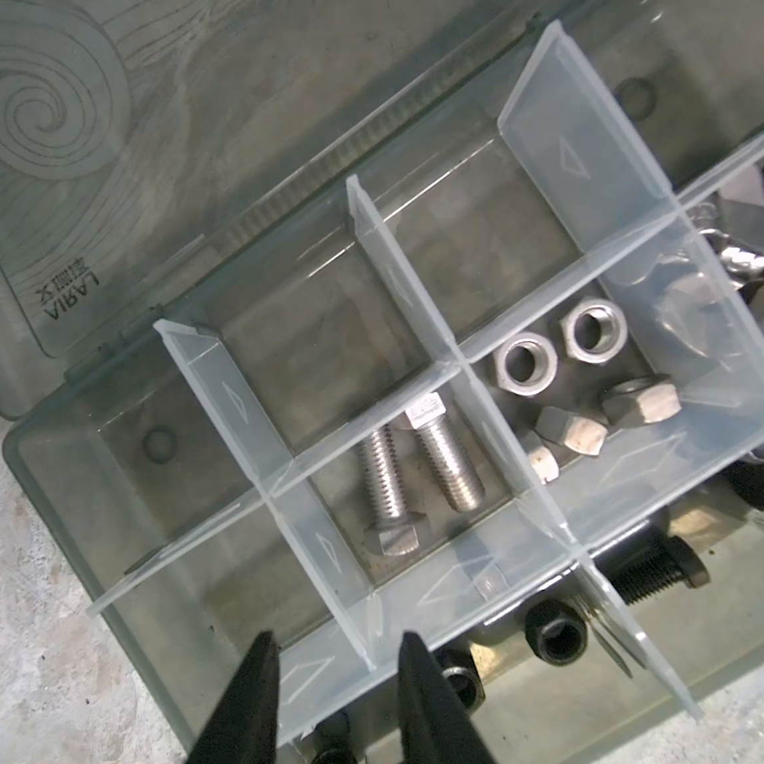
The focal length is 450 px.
Q: How far does the camera sit from the long silver bolt @ (423, 417) in cm?
A: Around 17.1 cm.
Q: How far does the camera sit from the silver nut @ (640, 400) in cm?
A: Around 16.2 cm.
Q: pointing at the silver nut @ (640, 400): required horizontal and vertical move
[cm]
A: Move 11.2 cm right and 1.4 cm up.
Q: What vertical correction in the tool frame aligns the tool tip with the long silver bolt @ (423, 417) in cm?
A: Shift 0.5 cm up to line up.
Q: To center the gripper on the long silver bolt @ (423, 417), go left or right?
A: Right for the long silver bolt @ (423, 417).
